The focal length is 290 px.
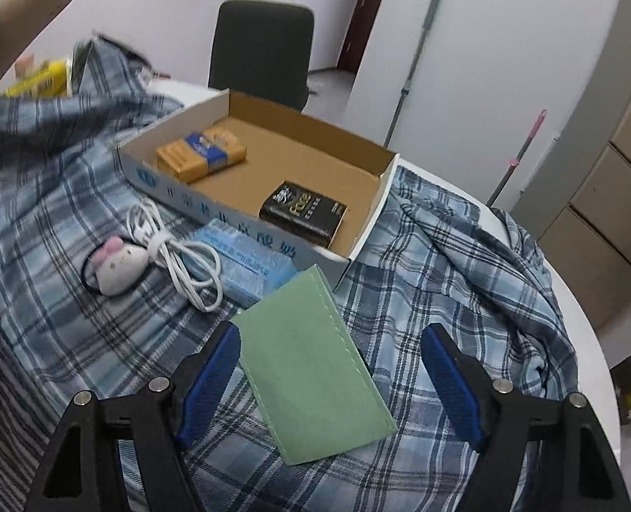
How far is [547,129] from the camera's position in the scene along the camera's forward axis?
2.858 ft

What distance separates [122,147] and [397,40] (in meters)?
1.261

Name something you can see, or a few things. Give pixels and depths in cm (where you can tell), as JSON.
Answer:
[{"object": "open box", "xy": [367, 221]}, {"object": "coiled white cable", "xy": [177, 255]}, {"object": "blue packet", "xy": [246, 264], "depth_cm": 19.4}, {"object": "dark chair", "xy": [260, 51], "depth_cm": 85.1}, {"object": "orange pack", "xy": [200, 154], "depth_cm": 26.7}, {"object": "green pouch", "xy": [311, 370], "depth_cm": 14.1}]

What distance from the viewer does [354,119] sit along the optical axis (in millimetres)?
1337

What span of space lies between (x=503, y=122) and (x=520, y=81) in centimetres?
21.6

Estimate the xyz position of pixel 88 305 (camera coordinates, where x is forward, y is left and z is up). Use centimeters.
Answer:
(16.3, 16.6, -3.8)

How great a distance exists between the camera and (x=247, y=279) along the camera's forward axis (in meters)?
0.188

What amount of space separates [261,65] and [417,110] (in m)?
0.720

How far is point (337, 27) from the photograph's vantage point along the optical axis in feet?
9.547

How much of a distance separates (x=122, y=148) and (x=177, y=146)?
0.201 feet

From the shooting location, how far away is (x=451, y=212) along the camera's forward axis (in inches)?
13.04

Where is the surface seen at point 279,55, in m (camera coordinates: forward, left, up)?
(0.874, 0.139, 0.729)

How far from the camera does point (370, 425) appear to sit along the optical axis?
12.1cm

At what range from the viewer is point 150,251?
0.185 metres

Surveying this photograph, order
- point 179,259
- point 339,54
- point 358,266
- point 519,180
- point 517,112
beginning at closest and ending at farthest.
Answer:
point 179,259, point 358,266, point 517,112, point 519,180, point 339,54

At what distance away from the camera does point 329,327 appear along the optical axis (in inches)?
5.58

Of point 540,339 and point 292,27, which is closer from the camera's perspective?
point 540,339

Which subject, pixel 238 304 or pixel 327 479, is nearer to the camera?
pixel 327 479
